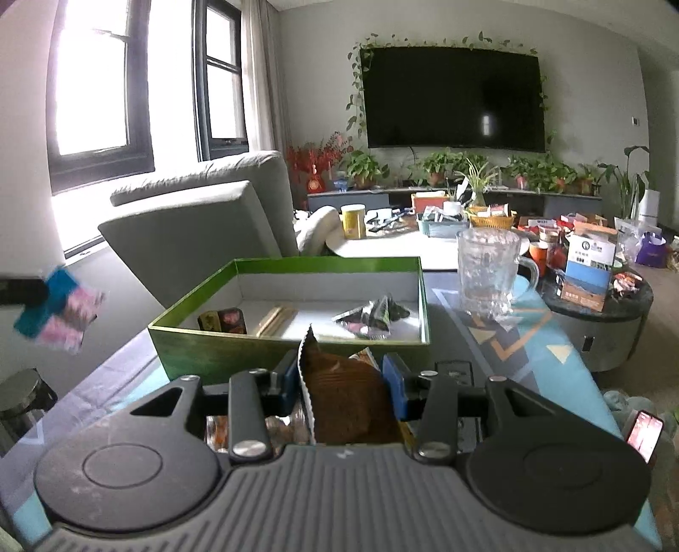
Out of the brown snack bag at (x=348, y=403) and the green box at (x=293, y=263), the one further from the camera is the green box.
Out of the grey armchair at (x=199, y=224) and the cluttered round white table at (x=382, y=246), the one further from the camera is the cluttered round white table.
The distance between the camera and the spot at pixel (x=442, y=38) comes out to 204 cm.
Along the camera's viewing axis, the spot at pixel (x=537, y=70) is 193 cm out.
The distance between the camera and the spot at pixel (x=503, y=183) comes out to 243 cm.
